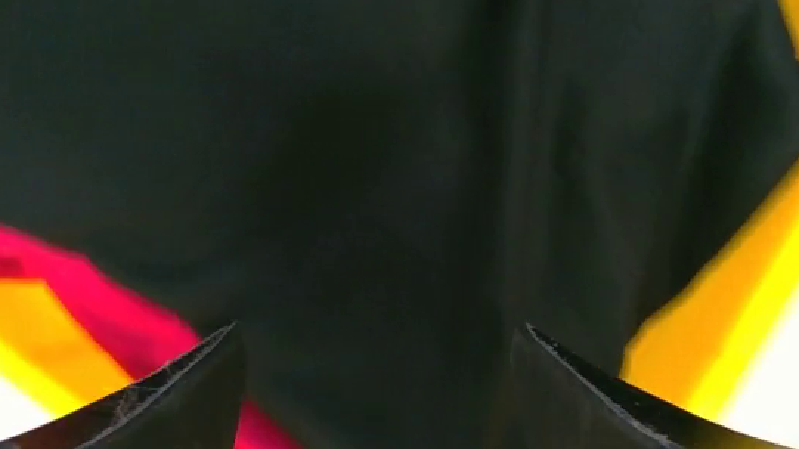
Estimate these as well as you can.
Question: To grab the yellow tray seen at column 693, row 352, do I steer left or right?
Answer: right

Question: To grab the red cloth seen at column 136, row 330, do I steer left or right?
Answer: left

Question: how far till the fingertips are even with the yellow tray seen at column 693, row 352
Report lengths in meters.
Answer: 0.005 meters

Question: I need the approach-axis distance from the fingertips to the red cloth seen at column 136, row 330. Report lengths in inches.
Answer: 1.1 inches

